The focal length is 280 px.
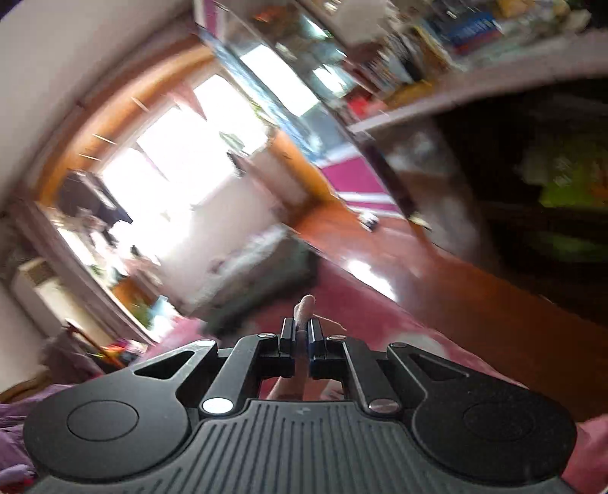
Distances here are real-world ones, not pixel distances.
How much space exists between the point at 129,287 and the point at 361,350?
3624mm

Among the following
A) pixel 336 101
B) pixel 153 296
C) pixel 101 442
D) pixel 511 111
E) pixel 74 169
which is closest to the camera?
pixel 101 442

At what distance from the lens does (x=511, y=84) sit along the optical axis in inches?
12.29

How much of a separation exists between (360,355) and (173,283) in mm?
3692

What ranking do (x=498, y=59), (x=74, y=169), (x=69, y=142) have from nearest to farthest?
(x=498, y=59)
(x=69, y=142)
(x=74, y=169)

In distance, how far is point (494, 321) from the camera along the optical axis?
75.7cm

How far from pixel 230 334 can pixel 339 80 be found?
55.69 inches

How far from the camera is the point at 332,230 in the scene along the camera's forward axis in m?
2.45

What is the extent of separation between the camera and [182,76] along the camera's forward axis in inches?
107.62

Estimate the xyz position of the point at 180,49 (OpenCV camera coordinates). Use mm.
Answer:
(-1035, -1787, 1781)

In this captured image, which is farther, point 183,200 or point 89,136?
point 183,200

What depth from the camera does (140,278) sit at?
315.2 centimetres

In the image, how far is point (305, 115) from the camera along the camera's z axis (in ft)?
5.71

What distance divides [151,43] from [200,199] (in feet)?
6.56

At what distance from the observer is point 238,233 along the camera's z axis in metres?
3.47

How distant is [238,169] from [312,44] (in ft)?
7.11

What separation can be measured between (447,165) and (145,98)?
3368 mm

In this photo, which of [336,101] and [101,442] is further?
[336,101]

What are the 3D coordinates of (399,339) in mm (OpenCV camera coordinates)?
(126, 104, 339)

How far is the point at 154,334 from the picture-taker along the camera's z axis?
2.40 meters

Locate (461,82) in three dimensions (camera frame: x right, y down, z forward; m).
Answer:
(0.347, -0.381, 0.456)

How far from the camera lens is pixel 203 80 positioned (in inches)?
115.36

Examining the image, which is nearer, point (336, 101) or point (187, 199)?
point (336, 101)
